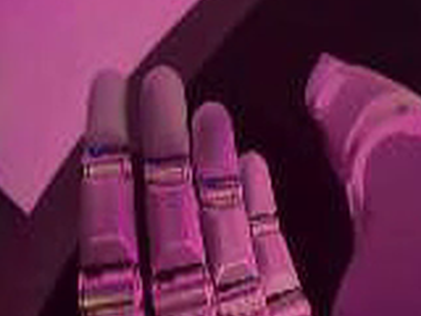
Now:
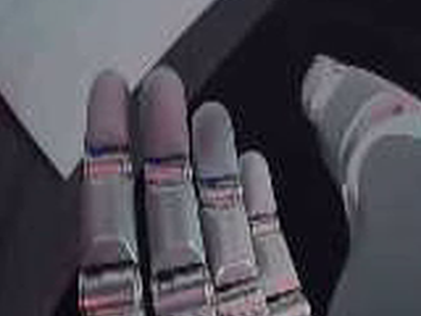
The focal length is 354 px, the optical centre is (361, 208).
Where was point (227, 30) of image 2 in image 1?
[196, 47]
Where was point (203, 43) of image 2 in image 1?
[171, 63]
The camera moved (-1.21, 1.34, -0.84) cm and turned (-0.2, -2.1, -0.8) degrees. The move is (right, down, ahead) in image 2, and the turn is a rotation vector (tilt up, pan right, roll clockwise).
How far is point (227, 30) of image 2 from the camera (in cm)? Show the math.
In image 1: (196, 47)
Lens distortion: too large to triangulate
Depth by eye ≈ 30.4 cm
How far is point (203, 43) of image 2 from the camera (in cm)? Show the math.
In image 1: (171, 63)
Lens distortion: too large to triangulate
Depth by eye ≈ 27.5 cm
